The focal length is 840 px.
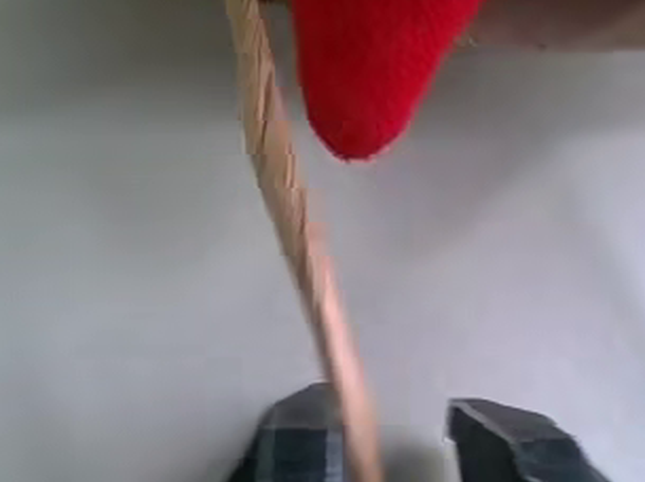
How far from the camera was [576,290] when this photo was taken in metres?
0.125

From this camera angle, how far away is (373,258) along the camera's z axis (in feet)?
0.402

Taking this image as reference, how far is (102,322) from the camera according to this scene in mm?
115

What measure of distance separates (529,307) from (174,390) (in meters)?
0.053

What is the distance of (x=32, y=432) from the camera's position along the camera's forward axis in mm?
109

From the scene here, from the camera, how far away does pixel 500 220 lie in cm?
12.8

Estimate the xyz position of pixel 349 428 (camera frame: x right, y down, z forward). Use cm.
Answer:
(0.3, 1.9, 8.4)

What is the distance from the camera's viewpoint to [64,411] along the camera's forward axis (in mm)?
110

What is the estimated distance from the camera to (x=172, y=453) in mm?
109

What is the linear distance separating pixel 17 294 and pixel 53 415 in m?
0.018

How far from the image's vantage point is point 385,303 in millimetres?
120

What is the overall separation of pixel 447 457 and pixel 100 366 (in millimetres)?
48

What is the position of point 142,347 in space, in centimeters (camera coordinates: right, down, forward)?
(-2.4, 1.5, 11.4)

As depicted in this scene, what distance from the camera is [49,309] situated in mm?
115

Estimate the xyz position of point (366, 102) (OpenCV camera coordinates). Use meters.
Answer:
(0.005, -0.015, 0.092)

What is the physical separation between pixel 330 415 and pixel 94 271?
50 mm
